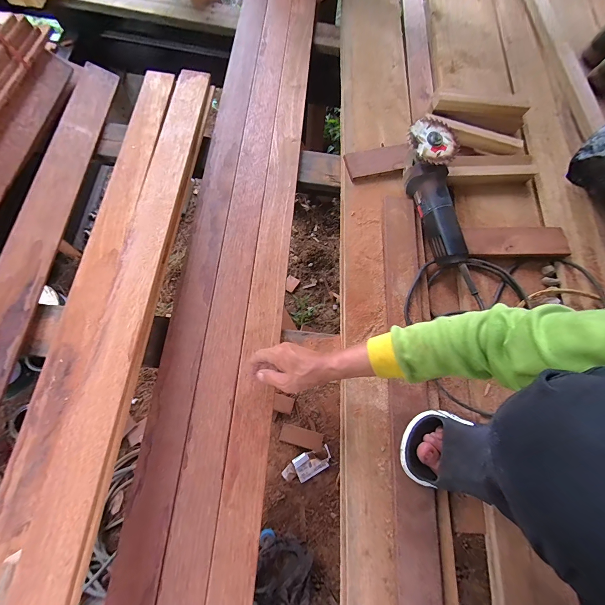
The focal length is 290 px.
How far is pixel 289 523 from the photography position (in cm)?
107.7

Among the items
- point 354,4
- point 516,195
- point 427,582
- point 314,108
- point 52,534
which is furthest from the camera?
point 314,108

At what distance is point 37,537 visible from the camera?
0.342 metres

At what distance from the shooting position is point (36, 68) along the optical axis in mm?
575

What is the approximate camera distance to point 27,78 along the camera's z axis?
559 millimetres

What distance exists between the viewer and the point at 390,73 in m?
0.750

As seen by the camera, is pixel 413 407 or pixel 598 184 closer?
pixel 413 407

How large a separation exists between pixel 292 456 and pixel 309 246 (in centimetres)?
94.0

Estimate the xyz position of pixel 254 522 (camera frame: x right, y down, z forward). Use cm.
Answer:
(-7.2, 33.1, 43.0)

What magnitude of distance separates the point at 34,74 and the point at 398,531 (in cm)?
105.5

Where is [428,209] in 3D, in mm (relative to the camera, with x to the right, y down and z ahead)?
(246, -181, 557)

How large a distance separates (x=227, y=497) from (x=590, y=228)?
83.4cm

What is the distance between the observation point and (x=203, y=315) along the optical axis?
1.687ft

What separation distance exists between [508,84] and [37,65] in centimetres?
111.7

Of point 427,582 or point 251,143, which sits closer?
point 427,582

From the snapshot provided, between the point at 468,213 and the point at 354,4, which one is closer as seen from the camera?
the point at 468,213

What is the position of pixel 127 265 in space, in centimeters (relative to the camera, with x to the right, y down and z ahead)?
(-28.8, -6.0, 47.2)

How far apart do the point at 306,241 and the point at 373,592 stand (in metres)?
1.315

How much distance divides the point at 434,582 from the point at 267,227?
2.095 ft

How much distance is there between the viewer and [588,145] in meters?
0.584

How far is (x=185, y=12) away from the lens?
795mm

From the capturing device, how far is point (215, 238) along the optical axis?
56.4cm

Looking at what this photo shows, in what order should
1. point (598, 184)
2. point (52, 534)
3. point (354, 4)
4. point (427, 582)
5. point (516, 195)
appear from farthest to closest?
point (354, 4) > point (516, 195) > point (598, 184) > point (427, 582) > point (52, 534)
